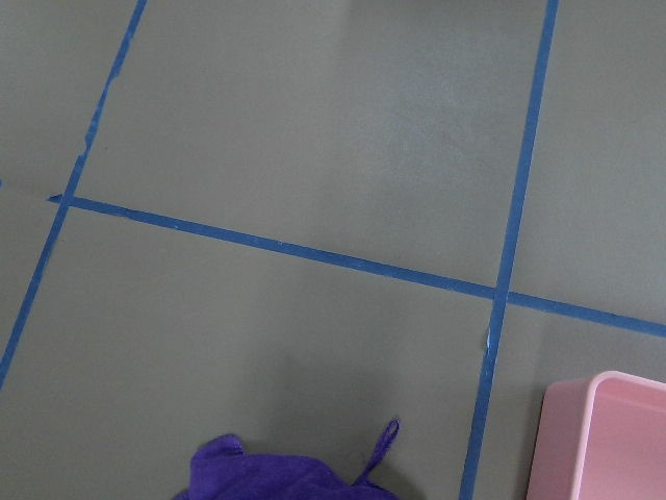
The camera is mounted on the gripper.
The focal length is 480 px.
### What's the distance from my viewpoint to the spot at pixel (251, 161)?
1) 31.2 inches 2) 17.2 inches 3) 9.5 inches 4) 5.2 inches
2

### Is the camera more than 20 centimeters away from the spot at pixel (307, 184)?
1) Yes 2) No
1

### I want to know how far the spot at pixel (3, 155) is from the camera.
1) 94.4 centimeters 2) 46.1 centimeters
2

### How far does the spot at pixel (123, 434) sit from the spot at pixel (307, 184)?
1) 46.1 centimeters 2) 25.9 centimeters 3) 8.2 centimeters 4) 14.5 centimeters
2

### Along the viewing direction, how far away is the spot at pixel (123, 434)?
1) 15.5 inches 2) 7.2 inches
1

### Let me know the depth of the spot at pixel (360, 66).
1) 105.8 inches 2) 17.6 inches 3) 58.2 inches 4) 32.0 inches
2

